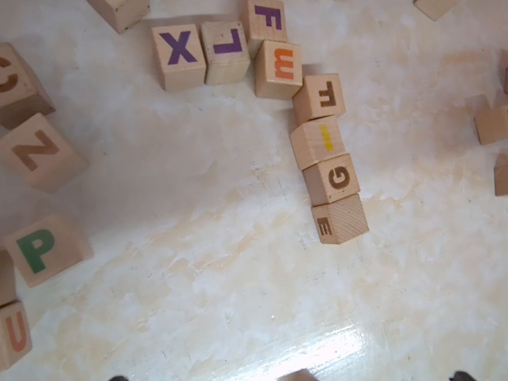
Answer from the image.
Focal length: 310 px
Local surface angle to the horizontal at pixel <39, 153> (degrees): 1
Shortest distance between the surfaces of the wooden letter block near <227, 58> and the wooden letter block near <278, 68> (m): 0.010
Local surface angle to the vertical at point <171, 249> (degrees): 90
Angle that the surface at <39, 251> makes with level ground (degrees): 2
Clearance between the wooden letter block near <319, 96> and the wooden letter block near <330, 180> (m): 0.030
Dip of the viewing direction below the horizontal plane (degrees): 75
